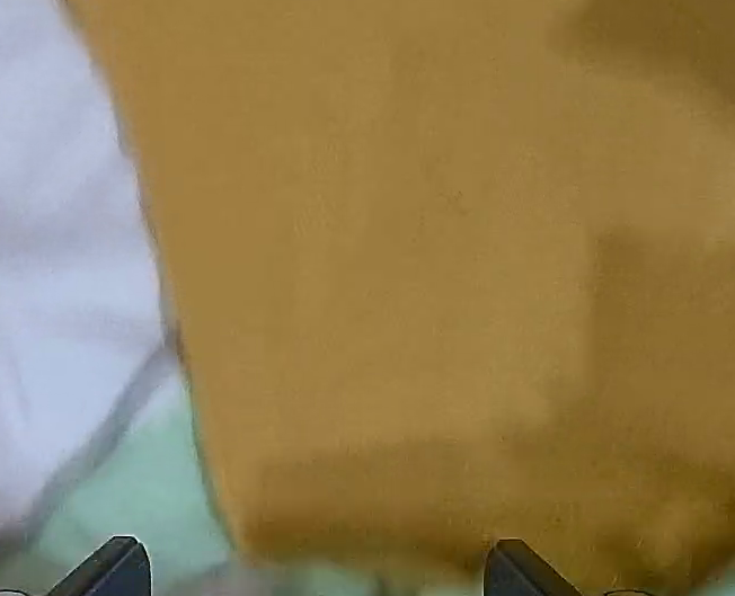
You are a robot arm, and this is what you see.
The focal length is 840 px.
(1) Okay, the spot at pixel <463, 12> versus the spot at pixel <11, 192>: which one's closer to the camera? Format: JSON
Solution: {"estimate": "spot at pixel <11, 192>"}
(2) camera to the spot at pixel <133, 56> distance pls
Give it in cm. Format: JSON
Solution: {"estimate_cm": 24.8}
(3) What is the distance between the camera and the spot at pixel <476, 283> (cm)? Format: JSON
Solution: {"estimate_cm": 22.9}
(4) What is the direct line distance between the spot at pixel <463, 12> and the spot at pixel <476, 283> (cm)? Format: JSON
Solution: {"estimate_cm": 10.3}
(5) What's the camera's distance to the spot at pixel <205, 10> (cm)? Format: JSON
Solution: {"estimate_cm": 26.0}
